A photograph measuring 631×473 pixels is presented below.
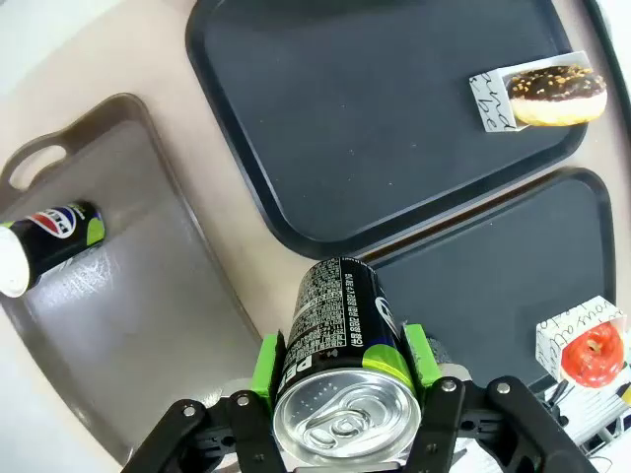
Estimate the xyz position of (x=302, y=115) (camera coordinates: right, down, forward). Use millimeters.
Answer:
(-11, -103, 281)

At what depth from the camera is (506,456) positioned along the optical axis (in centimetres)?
8.3

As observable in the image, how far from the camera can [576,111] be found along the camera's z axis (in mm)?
199

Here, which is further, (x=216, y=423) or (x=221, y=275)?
(x=221, y=275)

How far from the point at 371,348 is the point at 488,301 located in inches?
10.56

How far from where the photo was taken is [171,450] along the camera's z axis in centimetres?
8.6

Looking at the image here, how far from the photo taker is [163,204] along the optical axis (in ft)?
0.963

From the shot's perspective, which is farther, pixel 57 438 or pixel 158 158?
pixel 57 438

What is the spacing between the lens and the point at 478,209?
1.013ft

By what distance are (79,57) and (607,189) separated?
568 millimetres

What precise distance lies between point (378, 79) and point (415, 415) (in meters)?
0.257

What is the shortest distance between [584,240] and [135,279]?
47.1 centimetres

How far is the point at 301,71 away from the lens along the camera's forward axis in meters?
0.271

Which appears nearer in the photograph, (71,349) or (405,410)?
(405,410)

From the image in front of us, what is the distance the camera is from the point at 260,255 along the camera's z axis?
315 millimetres

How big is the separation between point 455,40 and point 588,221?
0.783 ft

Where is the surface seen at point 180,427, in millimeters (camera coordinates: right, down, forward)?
(-42, 58, 96)

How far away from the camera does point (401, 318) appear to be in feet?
1.096

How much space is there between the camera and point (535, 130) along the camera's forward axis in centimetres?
28.6

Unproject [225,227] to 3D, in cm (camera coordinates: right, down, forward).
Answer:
(-7.9, -1.2, 30.6)

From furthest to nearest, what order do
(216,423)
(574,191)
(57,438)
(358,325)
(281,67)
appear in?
(57,438) → (574,191) → (281,67) → (358,325) → (216,423)

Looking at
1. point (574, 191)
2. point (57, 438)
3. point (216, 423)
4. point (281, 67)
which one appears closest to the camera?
point (216, 423)

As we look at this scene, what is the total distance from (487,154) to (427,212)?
7.9 cm
